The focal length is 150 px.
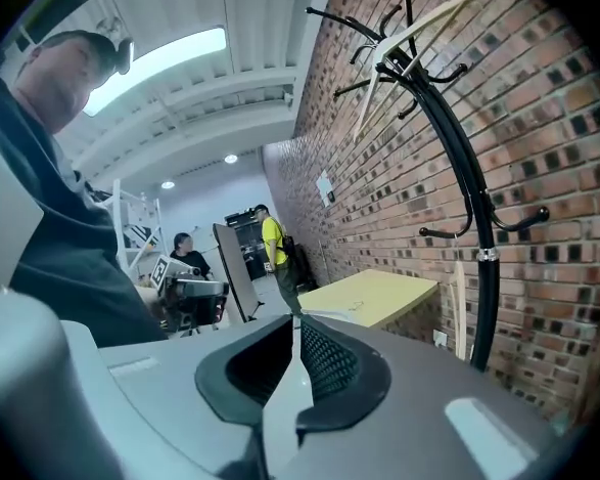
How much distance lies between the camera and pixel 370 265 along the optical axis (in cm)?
115.0

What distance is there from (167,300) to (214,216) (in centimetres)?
604.3

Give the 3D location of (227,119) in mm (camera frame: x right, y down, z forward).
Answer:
(-868, -1458, 1473)

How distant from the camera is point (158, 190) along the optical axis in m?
4.76

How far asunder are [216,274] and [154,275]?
239.8cm

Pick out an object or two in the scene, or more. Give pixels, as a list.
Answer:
- black coat rack (463, 177)

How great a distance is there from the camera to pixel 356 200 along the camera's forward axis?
1081 millimetres

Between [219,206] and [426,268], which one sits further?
[219,206]

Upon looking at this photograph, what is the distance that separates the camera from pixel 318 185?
1641mm

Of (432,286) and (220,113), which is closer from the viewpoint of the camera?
(432,286)

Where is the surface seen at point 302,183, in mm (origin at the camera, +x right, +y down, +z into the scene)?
(32, -830, 2196)

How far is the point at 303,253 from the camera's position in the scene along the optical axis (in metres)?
3.58

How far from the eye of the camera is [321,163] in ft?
4.61

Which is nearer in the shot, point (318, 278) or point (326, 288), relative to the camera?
point (326, 288)

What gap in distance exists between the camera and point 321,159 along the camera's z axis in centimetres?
137.9

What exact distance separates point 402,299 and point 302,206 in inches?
86.20

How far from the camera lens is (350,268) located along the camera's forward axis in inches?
60.04

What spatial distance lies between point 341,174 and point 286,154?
5.606 feet
